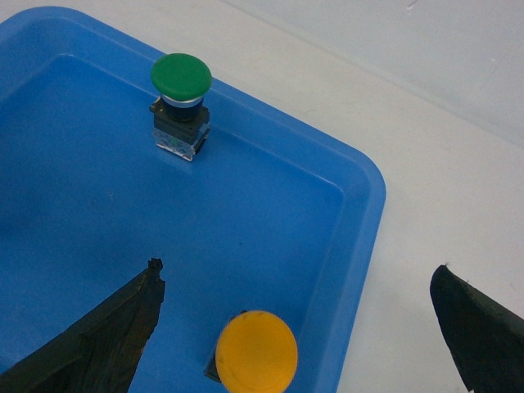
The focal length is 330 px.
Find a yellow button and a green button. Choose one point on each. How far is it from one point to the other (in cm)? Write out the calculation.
Yellow button: at (255, 353), depth ≈ 15.0 cm
Green button: at (181, 77), depth ≈ 20.6 cm
Offset in the image plane ≈ 15.6 cm
Depth offset = 20.6 − 15.0 = 5.6 cm
Total distance = √(offset in the image plane² + depth offset²) = √(15.6² + 5.6²) = 16.6 cm
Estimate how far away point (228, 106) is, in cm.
27.0
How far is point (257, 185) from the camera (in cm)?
27.3
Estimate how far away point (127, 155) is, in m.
0.256
